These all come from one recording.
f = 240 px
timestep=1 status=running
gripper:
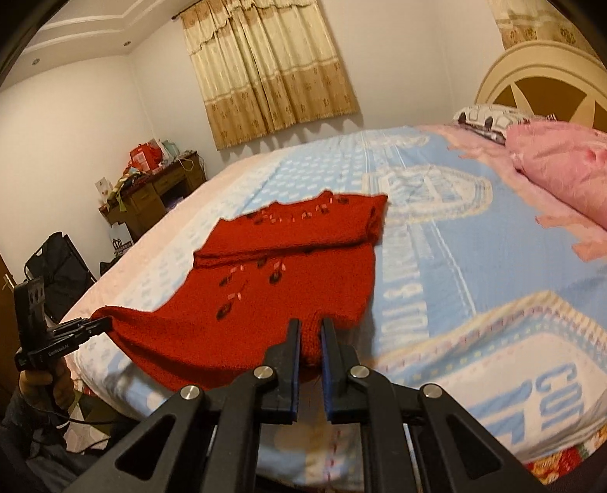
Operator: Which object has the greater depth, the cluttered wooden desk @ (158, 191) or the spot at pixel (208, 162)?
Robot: the spot at pixel (208, 162)
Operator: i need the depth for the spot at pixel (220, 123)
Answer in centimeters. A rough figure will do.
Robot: 221 centimeters
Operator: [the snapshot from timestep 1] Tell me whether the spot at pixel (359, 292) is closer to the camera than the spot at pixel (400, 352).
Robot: no
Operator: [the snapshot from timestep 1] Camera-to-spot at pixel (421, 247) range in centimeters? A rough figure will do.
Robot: 31 centimeters
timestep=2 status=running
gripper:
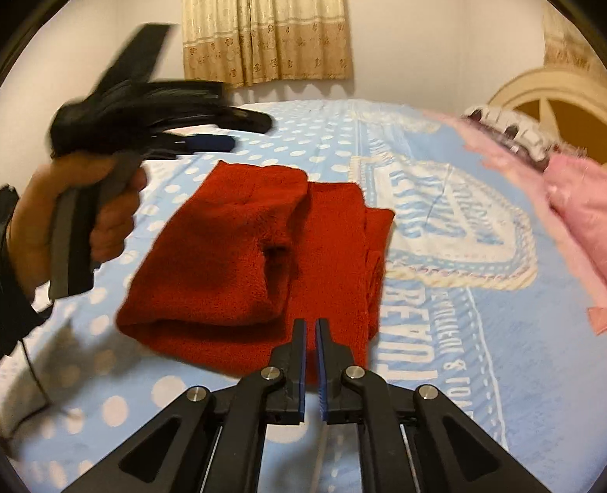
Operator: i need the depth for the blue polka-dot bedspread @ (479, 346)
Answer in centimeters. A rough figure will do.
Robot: 14 centimeters
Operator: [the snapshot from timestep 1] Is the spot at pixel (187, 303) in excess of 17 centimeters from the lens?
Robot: yes
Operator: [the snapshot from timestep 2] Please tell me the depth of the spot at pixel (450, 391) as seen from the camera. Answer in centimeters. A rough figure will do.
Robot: 12 centimeters
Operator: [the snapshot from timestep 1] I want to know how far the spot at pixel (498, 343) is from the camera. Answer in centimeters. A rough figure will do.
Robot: 14 centimeters
